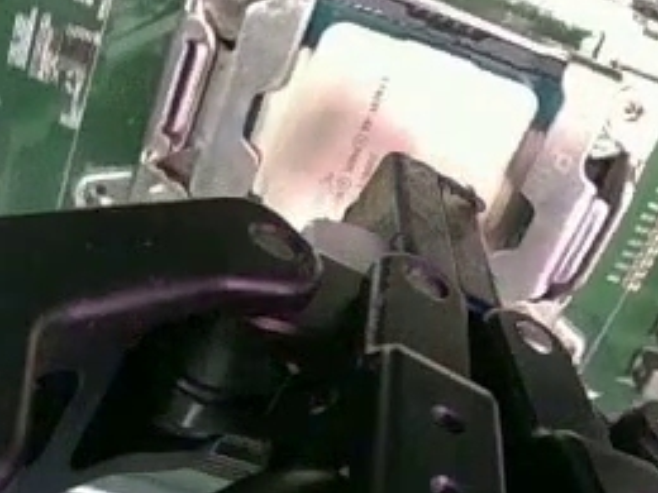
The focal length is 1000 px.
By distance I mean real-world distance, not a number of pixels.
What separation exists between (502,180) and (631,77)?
28 mm

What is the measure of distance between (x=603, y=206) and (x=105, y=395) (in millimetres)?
101

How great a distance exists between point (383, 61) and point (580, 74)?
0.032 meters

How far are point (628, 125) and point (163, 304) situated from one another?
0.348ft

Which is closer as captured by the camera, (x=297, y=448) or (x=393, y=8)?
(x=297, y=448)

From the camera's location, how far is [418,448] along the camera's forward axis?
85mm

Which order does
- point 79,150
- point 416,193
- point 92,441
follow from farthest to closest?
point 79,150 → point 416,193 → point 92,441

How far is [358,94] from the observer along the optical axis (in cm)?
16.9

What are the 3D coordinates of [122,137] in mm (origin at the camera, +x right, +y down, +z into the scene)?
(-37, -20, 183)

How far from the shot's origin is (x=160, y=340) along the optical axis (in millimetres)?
106

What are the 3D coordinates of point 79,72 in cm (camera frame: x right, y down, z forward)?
(-4.4, -3.1, 17.8)

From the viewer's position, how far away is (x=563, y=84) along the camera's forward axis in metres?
0.166

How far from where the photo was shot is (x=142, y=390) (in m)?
0.107

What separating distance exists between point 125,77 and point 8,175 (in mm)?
31

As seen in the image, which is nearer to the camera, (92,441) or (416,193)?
(92,441)

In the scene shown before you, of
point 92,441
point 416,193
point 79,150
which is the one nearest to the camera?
point 92,441

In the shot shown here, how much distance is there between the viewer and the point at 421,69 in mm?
166

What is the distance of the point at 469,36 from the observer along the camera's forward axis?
16.9 cm

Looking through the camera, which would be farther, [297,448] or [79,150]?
[79,150]

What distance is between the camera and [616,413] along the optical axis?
20.7 cm

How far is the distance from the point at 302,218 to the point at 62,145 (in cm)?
4.6

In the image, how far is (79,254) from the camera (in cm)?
9.4

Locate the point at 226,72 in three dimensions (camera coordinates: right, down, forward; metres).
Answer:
(-0.017, -0.030, 0.171)
